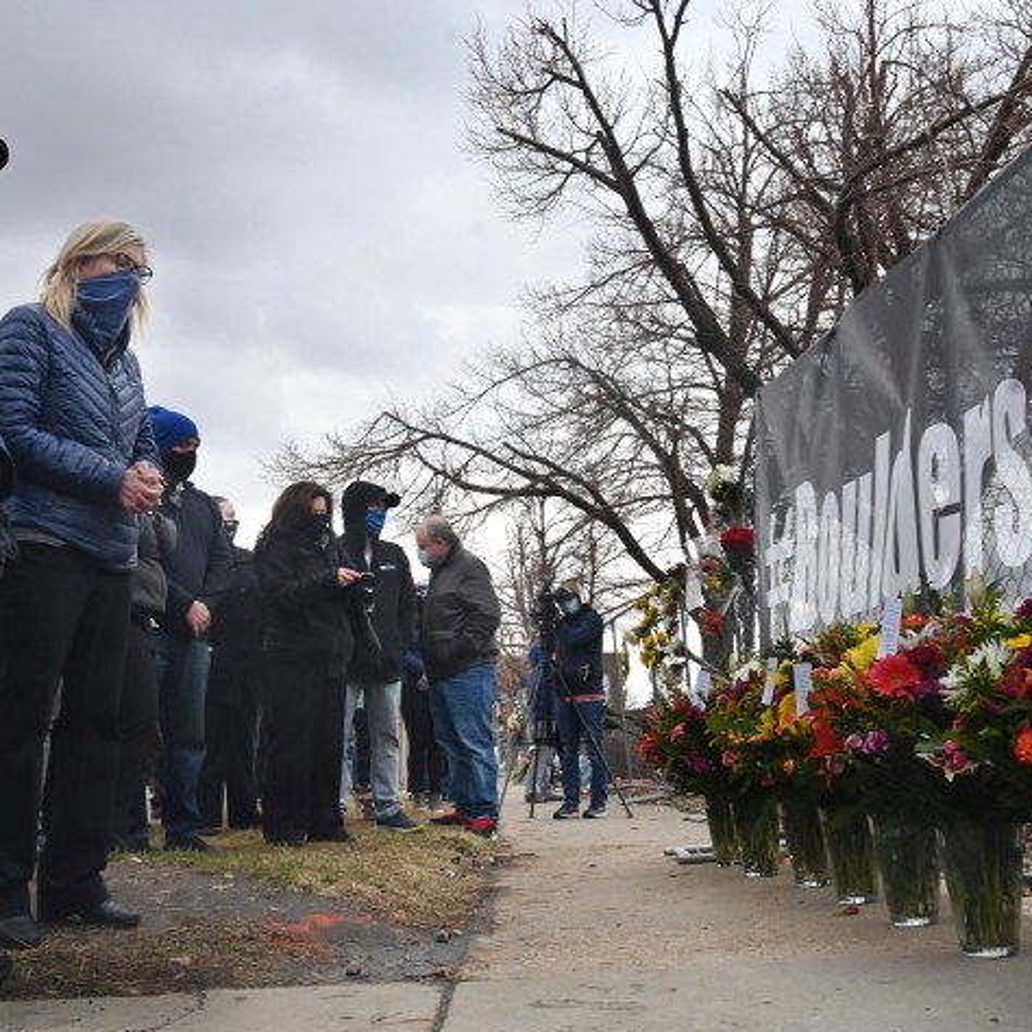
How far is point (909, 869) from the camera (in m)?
4.668
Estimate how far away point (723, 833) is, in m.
7.262
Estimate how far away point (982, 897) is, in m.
4.051
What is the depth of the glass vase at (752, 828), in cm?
666.0
